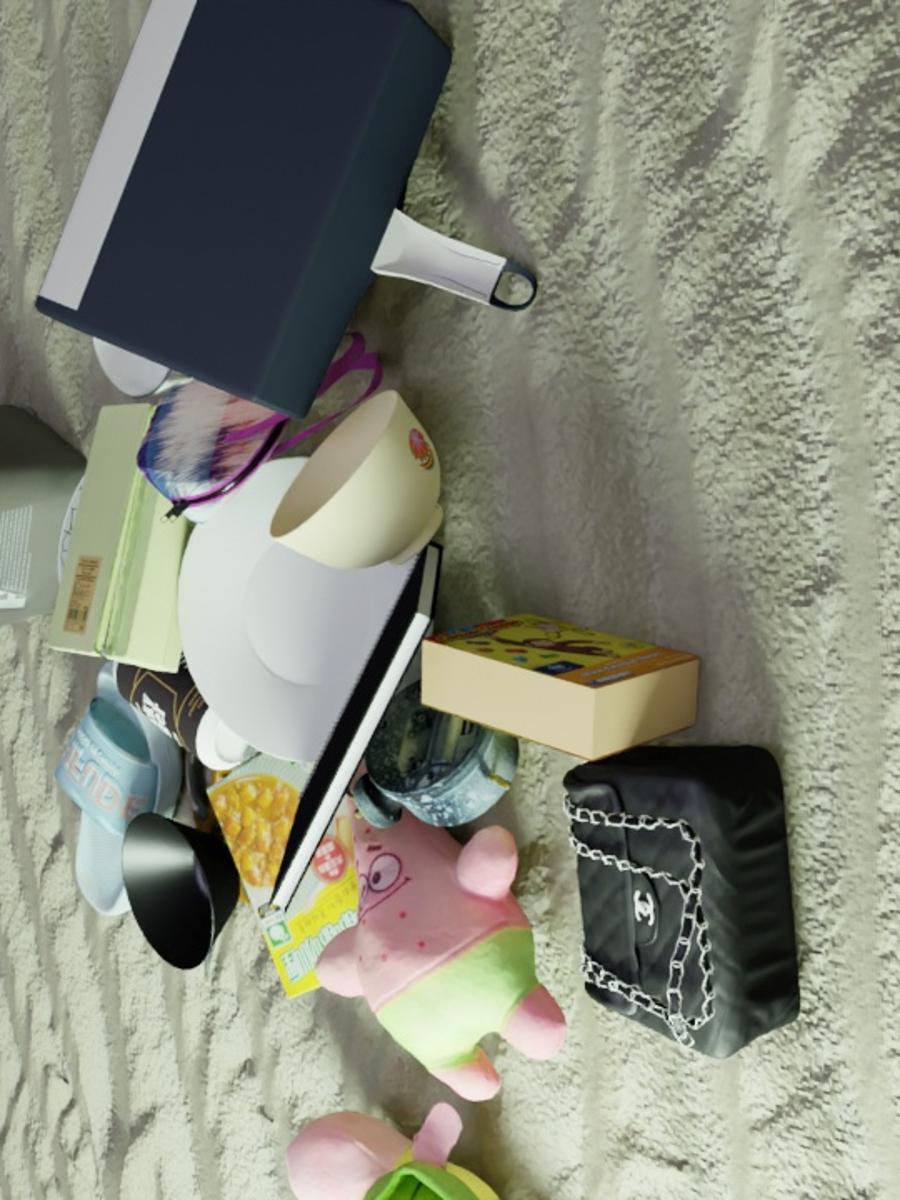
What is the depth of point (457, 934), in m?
0.929
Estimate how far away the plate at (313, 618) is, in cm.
104.9
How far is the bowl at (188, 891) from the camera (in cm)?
118.4
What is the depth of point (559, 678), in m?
0.838
